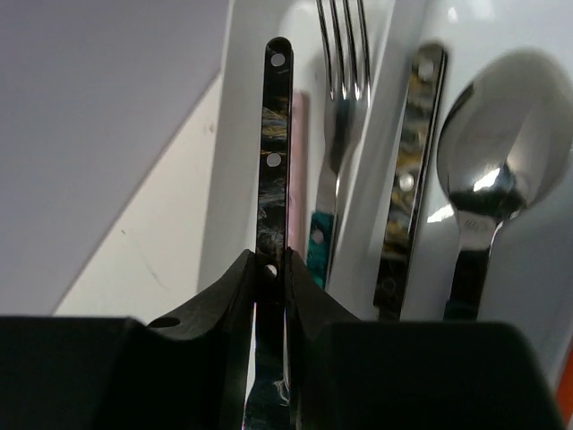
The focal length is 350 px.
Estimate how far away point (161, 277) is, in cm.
28.2
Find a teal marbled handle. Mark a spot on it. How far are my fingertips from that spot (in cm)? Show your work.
Where the fingertips would meet: at (271, 259), depth ≈ 14.9 cm
Teal marbled handle: at (320, 221), depth ≈ 17.3 cm
Forward = object depth - fingertip depth = 17.3 - 14.9 = 2.4 cm
Right of the fingertips ≈ 2.3 cm
Down from the fingertips ≈ -1.6 cm
Straight-line distance = sqrt(forward^2 + right^2 + down^2) = sqrt(2.4^2 + 2.3^2 + (-1.6)^2) = 3.7 cm
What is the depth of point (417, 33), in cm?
14.5
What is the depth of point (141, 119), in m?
0.23
